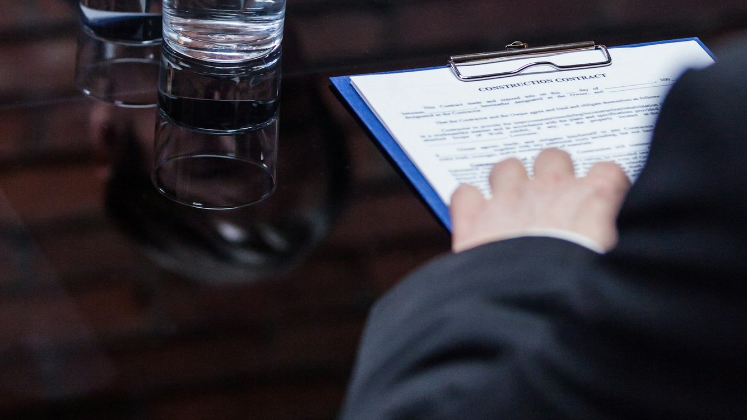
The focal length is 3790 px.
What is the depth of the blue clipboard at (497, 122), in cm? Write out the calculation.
Edge pixels: (356, 117), (713, 59)
Real span ≈ 20.0 cm
Apparent span = sqrt((713 - 356)^2 + (117 - 59)^2) = 362 px
Distance = focal length * real span / apparent span = 3790 * 20.0 / 362 = 209.4 cm
